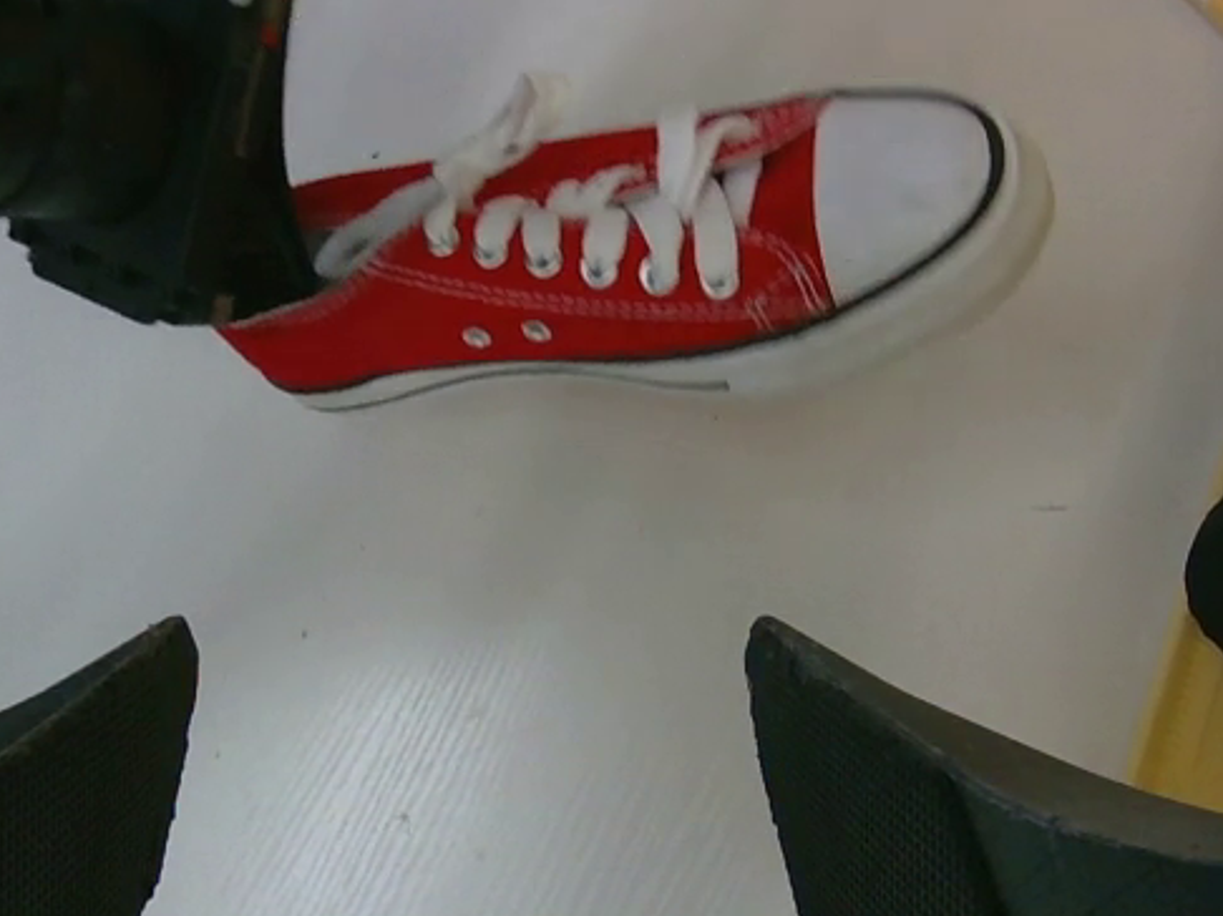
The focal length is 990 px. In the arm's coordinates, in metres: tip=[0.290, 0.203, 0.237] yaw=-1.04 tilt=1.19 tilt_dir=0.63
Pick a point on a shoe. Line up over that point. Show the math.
Shoe: pixel (771, 247)
Going straight down, the gripper lands at: (626, 742)
Offset right in the picture ≈ 0.057 m
Offset up in the picture ≈ 0.108 m
Picture right, in the arm's axes = (cos(yaw), sin(yaw)) = (cos(-1.04), sin(-1.04)) = (0.506, -0.862)
Picture up, in the arm's axes = (-sin(yaw), cos(yaw)) = (0.862, 0.506)
Move = offset right × picture right + offset up × picture up = 0.057 × (0.506, -0.862) + 0.108 × (0.862, 0.506) = (0.122, 0.006) m
New position = tip + move = (0.290, 0.203) + (0.122, 0.006) = (0.412, 0.209) m
Distance to move = √(0.122² + 0.006²) = 0.122 m
Already lined up (within 0.02 m)? 0.122 ≥ 0.02, so no
